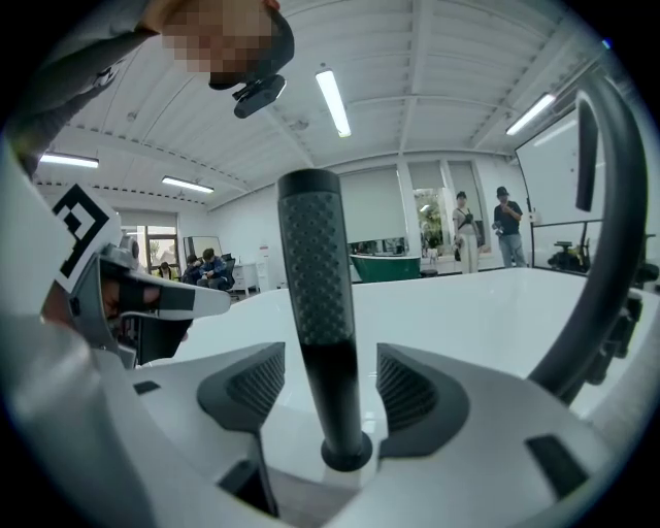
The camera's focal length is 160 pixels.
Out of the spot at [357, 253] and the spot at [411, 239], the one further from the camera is the spot at [357, 253].
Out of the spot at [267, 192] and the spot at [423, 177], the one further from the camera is the spot at [267, 192].
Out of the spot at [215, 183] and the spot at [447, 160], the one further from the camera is the spot at [215, 183].
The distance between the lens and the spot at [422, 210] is 10 feet.
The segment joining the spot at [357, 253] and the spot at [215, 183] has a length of 13 feet.
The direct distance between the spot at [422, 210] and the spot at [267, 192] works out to 12 feet.
